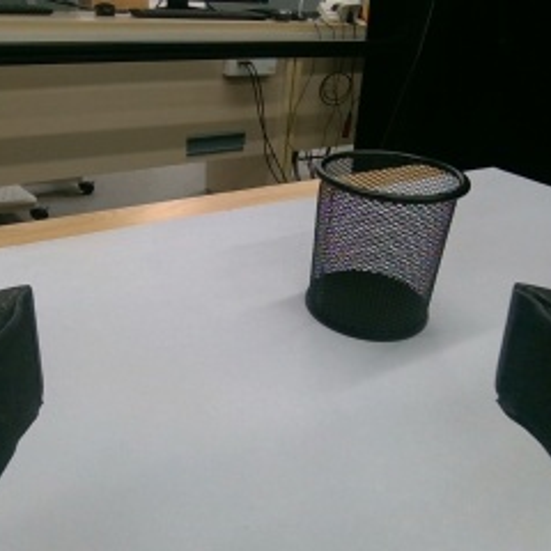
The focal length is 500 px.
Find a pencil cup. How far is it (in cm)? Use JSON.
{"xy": [386, 242], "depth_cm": 28.3}
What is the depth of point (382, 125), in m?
1.488
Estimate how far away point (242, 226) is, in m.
0.465
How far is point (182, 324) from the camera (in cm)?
32.3
